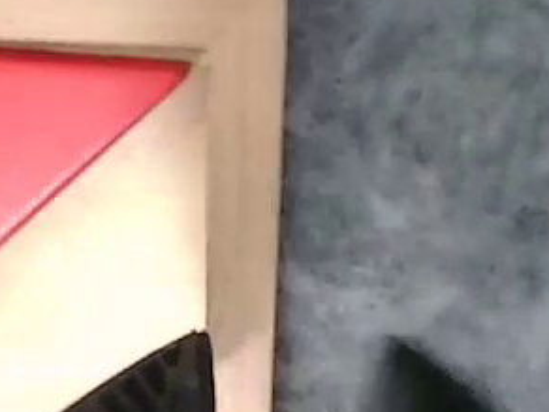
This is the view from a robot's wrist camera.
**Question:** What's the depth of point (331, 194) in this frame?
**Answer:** about 13.9 centimetres

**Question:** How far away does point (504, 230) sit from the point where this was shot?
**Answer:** about 13.9 centimetres

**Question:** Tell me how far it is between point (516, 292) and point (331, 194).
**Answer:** about 3.5 centimetres

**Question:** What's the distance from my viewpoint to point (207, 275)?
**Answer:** about 13.6 centimetres

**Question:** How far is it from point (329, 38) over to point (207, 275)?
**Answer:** about 4.1 centimetres

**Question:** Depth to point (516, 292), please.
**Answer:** about 14.4 centimetres

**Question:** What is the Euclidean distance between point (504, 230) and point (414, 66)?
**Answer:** about 3.1 centimetres

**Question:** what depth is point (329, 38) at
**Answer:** about 12.9 centimetres

